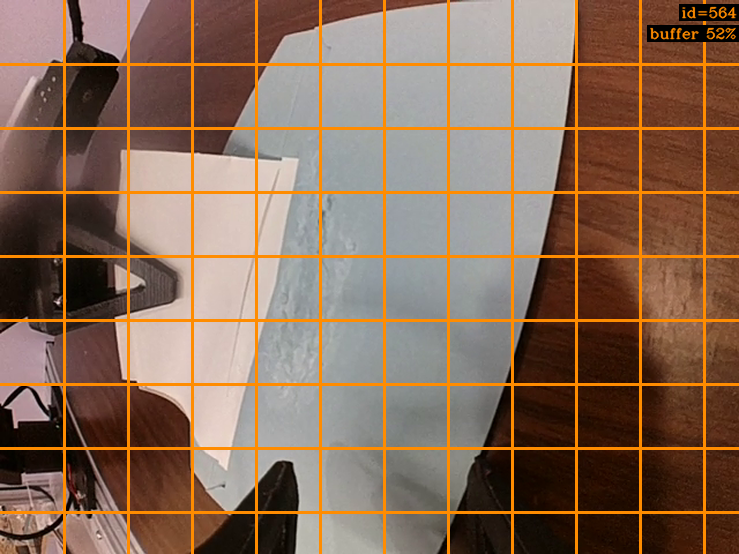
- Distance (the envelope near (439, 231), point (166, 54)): 328 millimetres
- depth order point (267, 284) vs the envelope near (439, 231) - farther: Point (267, 284)
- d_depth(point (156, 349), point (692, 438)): 111 millimetres
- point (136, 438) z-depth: 216 millimetres
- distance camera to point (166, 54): 281 millimetres
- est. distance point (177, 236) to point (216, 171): 35 millimetres
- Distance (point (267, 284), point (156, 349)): 85 millimetres
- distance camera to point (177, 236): 161 millimetres
